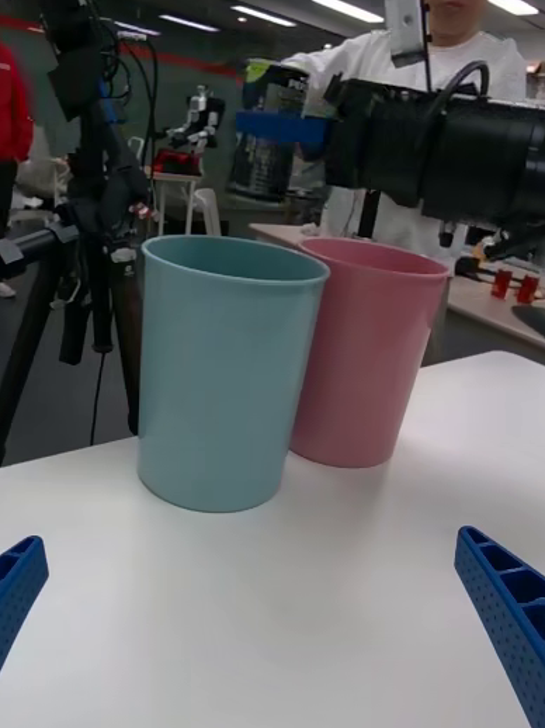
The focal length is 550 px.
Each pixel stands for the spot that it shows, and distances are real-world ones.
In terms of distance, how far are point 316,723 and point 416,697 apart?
70 mm

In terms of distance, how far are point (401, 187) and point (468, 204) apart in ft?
0.16

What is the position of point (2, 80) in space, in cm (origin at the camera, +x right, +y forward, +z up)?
(-125.9, 258.0, 131.7)

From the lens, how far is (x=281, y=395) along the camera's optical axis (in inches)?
17.44

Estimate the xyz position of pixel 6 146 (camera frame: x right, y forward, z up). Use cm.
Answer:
(-128.5, 266.4, 104.7)

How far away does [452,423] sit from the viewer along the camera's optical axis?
721 mm

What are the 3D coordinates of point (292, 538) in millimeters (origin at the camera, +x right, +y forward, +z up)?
(17, 451, -145)

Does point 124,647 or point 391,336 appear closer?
point 124,647

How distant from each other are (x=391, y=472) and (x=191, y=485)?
230 mm

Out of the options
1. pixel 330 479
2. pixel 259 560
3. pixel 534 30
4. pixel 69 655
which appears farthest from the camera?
pixel 534 30

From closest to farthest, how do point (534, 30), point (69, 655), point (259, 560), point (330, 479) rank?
1. point (69, 655)
2. point (259, 560)
3. point (330, 479)
4. point (534, 30)

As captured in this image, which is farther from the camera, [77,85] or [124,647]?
[77,85]

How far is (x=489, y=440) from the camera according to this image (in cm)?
69.4

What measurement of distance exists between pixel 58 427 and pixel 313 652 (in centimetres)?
181.2

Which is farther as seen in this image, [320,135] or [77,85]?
[77,85]

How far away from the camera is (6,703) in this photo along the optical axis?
0.28 m

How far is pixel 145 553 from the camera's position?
405 millimetres

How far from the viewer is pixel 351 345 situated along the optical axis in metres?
0.51

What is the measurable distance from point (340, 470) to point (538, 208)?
30.6 cm

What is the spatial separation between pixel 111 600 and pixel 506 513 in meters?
0.39

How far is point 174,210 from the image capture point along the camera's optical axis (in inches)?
173.05

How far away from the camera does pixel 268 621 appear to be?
14.37 inches

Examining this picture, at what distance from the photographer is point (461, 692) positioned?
34.2cm
